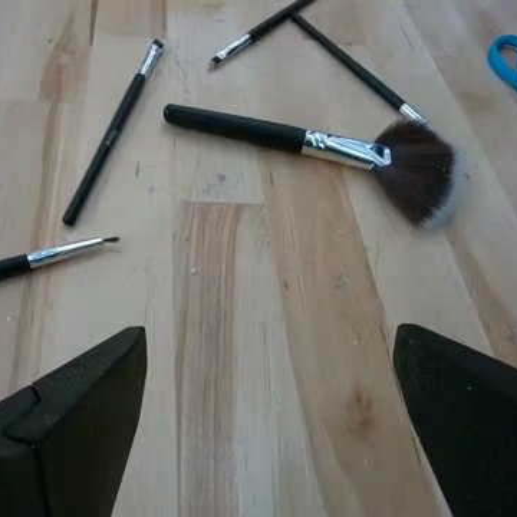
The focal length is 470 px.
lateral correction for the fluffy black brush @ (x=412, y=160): right
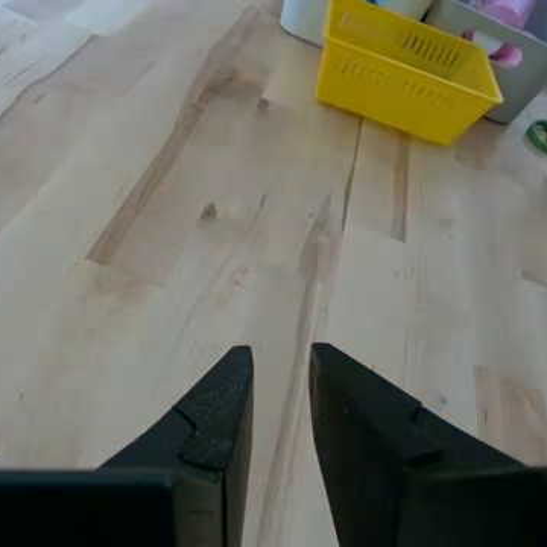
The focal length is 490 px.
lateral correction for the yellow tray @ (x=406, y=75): right
